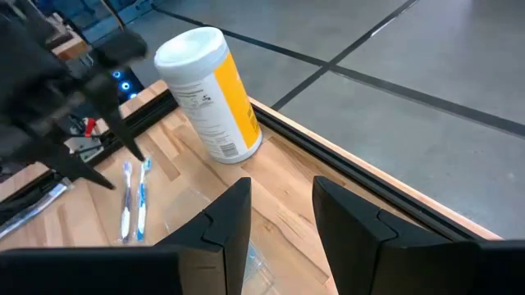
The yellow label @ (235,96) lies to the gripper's left.
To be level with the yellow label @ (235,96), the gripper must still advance 0.310 meters.
